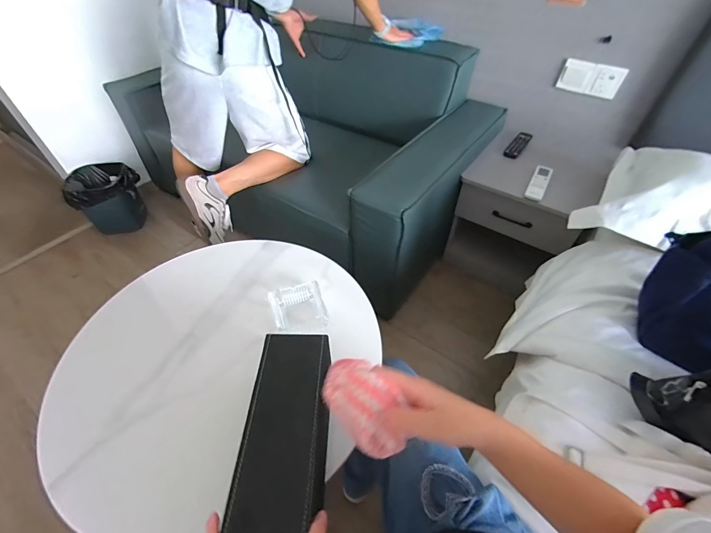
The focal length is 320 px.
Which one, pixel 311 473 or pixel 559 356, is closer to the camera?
pixel 311 473

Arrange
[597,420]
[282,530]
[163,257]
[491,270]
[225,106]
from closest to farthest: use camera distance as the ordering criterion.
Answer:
1. [282,530]
2. [597,420]
3. [225,106]
4. [491,270]
5. [163,257]

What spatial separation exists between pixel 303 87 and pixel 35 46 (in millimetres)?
943

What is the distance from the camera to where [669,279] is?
0.536m

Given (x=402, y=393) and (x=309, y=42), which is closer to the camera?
(x=402, y=393)

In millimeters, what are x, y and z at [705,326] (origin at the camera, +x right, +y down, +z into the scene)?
(561, 96, 515)

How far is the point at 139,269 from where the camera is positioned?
4.616 ft

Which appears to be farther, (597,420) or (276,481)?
(597,420)

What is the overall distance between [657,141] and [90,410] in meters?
2.072

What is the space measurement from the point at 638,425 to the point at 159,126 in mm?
1773

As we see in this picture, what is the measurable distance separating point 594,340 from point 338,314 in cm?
47.6

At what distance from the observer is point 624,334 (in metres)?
0.604

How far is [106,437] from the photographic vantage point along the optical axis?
1.604 feet

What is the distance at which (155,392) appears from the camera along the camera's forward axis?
554mm

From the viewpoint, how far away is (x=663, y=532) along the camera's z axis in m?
0.246

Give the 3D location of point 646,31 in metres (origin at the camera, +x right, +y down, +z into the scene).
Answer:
(0.755, -0.611, 0.833)

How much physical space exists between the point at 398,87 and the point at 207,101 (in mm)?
748

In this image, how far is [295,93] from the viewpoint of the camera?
136.6 centimetres

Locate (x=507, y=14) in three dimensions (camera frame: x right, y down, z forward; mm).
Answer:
(528, -874, 1114)

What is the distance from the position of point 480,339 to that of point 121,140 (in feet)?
5.905

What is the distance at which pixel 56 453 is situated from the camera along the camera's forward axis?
47.5cm

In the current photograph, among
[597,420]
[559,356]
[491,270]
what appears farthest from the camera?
[491,270]

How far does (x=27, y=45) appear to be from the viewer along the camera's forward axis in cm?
112.4
